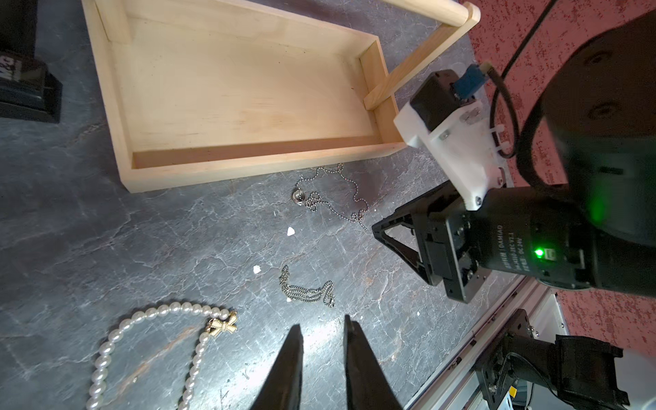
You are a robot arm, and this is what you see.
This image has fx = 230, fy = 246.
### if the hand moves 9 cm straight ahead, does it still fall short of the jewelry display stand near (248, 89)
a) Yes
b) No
a

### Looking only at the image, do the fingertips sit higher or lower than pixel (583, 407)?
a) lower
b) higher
b

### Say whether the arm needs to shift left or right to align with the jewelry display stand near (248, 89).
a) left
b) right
a

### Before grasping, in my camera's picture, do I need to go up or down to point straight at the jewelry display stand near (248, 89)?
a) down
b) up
b

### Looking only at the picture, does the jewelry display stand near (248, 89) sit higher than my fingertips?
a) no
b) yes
b

